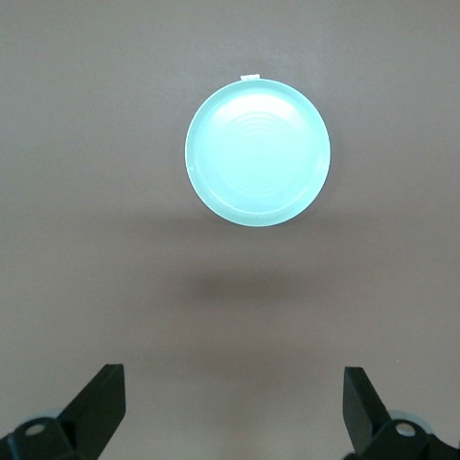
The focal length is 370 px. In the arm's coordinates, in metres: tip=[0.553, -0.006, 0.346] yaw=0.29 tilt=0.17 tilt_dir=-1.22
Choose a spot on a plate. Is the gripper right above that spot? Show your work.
Plate: pixel (257, 141)
Where the gripper would land: (247, 213)
Offset right in the picture ≈ 0.014 m
Offset up in the picture ≈ 0.094 m
Picture right, in the arm's axes = (cos(yaw), sin(yaw)) = (cos(0.29), sin(0.29)) = (0.958, 0.286)
Picture up, in the arm's axes = (-sin(yaw), cos(yaw)) = (-0.286, 0.958)
Move = offset right × picture right + offset up × picture up = 0.014 × (0.958, 0.286) + 0.094 × (-0.286, 0.958) = (-0.013, 0.094) m
New position = tip + move = (0.553, -0.006) + (-0.013, 0.094) = (0.540, 0.088) m
Distance to move = √((-0.013)² + 0.094²) = 0.095 m
Lined up (within 0.02 m)? 0.095 ≥ 0.02, so no
